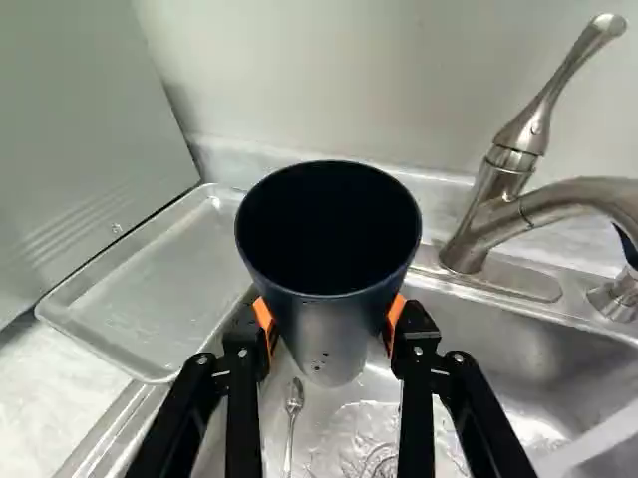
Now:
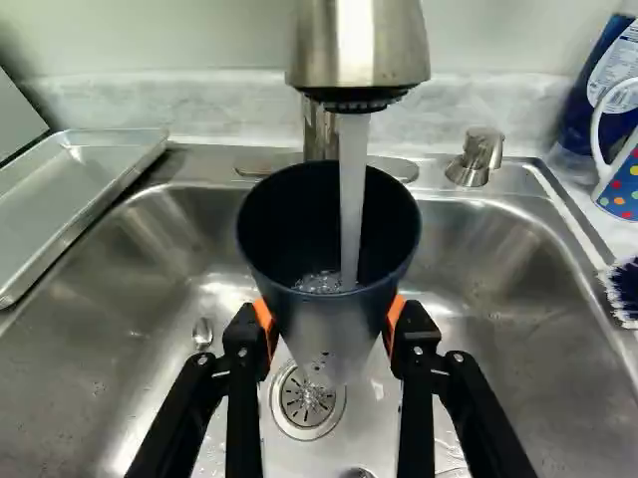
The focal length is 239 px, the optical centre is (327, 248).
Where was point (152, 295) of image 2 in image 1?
hidden
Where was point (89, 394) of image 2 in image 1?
[202, 449]
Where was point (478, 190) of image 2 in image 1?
[622, 325]
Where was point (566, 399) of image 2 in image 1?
out of view
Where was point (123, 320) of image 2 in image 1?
hidden
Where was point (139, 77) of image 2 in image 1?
[291, 154]
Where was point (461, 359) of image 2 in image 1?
on the gripper
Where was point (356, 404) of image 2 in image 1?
out of view
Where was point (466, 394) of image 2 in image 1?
on the gripper
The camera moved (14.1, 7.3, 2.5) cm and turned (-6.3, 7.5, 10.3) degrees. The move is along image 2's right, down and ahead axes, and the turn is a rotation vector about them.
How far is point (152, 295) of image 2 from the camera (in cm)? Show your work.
In image 1: hidden, so can't triangulate
Depth ≈ 36.7 cm
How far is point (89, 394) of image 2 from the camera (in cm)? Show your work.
In image 1: (202, 449)
Lens distortion: too large to triangulate
Depth ≈ 28.8 cm
